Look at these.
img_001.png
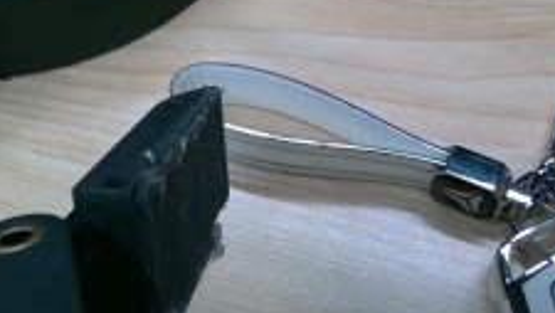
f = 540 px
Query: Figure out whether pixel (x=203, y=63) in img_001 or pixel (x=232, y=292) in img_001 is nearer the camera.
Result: pixel (x=232, y=292) in img_001
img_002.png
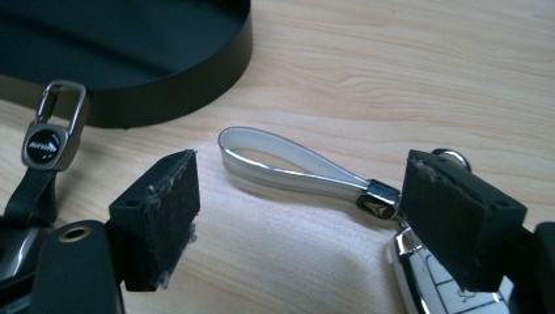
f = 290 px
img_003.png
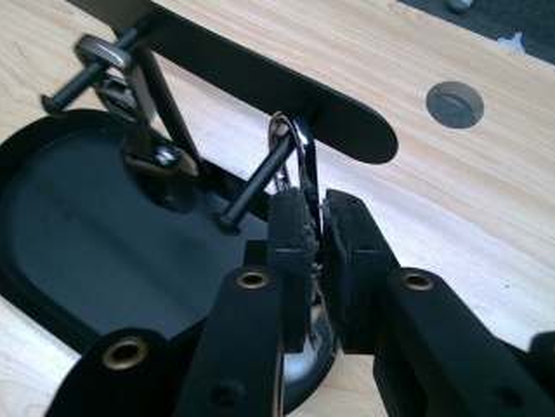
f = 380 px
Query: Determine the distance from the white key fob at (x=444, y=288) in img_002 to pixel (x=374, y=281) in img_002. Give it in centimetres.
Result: 2.6
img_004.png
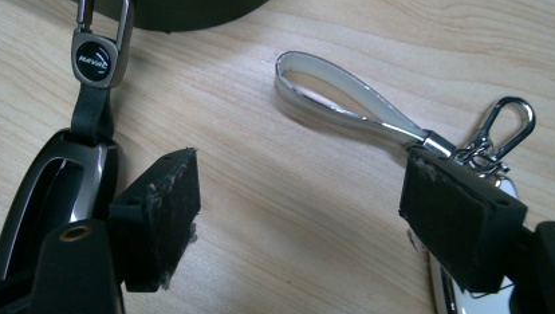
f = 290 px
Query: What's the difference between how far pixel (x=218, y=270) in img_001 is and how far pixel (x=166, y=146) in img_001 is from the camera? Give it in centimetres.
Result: 5.6
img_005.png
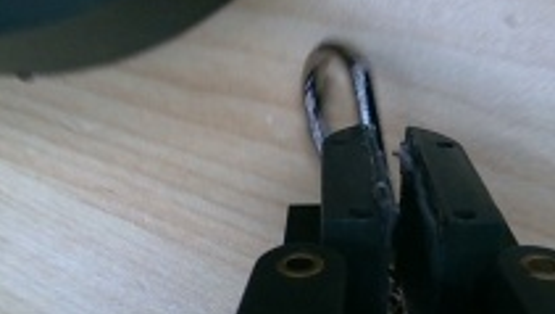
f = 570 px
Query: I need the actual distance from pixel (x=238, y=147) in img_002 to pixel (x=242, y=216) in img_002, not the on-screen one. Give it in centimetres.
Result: 4.0
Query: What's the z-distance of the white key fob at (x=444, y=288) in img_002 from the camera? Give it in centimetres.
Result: 10.4
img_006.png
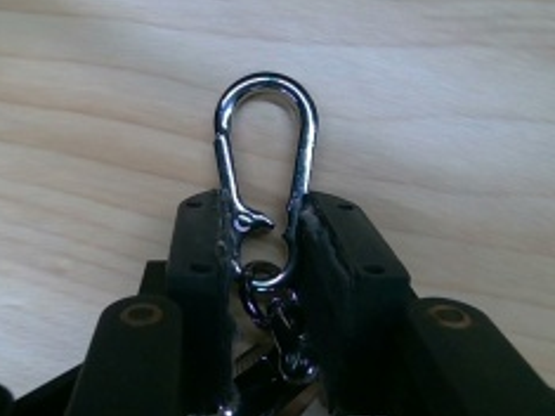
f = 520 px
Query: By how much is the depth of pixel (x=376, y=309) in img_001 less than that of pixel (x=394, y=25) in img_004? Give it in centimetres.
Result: 2.6
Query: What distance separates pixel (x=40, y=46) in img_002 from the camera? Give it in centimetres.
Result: 20.1
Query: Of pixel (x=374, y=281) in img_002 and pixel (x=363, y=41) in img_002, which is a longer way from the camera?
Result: pixel (x=363, y=41) in img_002
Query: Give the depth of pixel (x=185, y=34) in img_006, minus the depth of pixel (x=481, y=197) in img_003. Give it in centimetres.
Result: -18.6
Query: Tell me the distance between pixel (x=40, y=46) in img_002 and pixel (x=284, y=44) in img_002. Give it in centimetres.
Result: 17.4
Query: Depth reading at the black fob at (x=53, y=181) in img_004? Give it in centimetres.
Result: 12.1
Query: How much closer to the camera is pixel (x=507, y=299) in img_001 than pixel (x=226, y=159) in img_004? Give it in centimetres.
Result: 2.8
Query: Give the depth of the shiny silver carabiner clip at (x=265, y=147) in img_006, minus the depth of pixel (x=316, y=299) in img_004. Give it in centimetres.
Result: -2.0
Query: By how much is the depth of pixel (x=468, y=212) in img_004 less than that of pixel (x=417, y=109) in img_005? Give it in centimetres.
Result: 5.4
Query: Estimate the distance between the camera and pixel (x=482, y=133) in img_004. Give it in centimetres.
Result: 13.9
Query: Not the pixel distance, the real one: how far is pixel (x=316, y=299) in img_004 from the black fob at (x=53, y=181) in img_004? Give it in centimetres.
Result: 12.4
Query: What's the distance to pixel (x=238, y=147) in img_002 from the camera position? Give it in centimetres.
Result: 15.7
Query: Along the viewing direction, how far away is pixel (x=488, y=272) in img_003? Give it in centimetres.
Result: 27.7
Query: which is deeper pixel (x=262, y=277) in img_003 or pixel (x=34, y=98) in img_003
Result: pixel (x=34, y=98) in img_003
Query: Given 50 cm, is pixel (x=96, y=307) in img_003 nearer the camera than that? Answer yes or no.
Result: Yes
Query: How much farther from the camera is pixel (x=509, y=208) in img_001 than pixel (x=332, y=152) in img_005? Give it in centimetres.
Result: 3.3
